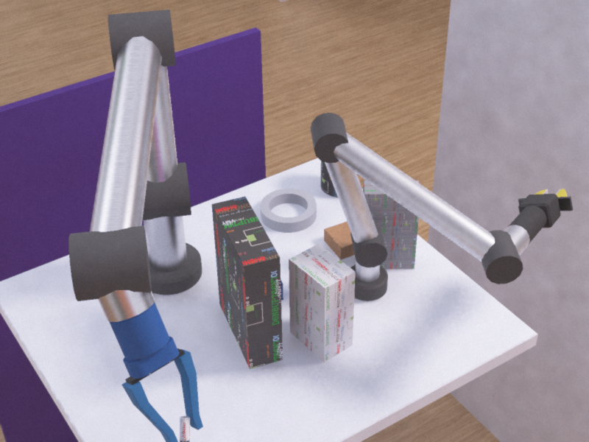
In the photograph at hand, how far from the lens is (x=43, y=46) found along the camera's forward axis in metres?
4.181

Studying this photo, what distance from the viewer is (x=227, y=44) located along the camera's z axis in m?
2.087

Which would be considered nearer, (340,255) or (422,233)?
(340,255)

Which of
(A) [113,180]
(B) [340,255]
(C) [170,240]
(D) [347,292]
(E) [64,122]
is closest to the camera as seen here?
(A) [113,180]

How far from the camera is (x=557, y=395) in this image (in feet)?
7.269

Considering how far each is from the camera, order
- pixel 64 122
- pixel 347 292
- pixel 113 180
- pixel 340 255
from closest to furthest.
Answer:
pixel 113 180 → pixel 347 292 → pixel 340 255 → pixel 64 122

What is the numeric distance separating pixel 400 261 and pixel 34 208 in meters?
0.788

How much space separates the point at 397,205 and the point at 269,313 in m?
0.318

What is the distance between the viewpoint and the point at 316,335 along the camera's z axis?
61.96 inches

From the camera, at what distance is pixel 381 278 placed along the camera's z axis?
1698mm

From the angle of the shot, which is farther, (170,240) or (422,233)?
(422,233)

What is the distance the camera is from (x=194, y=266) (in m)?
1.729

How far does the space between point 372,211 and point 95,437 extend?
59.6 centimetres

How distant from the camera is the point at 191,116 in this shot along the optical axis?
2134mm

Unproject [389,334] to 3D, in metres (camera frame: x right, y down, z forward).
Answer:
(0.159, 0.190, 1.640)

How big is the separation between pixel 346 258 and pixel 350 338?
225 millimetres

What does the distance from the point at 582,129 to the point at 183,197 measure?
0.780 metres

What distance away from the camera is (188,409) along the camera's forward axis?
4.500 feet

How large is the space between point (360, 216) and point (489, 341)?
301mm

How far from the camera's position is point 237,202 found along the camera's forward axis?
1.564 metres

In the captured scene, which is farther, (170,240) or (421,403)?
(170,240)

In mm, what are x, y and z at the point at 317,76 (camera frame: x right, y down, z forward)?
(94, -585, 3954)

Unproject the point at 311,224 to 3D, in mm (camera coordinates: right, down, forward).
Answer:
(33, 6, 1872)
